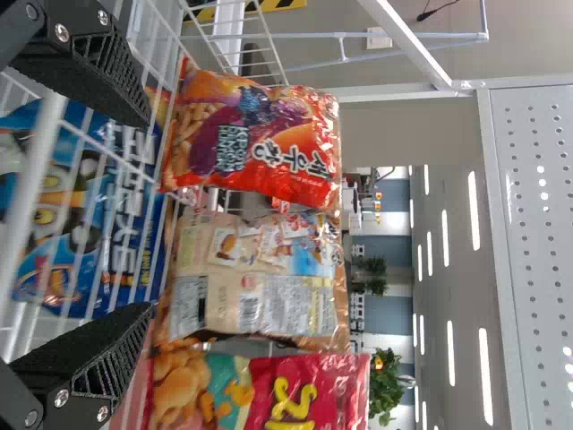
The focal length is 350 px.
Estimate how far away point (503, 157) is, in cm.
41.0
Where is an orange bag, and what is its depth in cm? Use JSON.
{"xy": [245, 136], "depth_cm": 36.3}
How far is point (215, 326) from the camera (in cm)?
33.8
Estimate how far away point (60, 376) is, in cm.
10.3
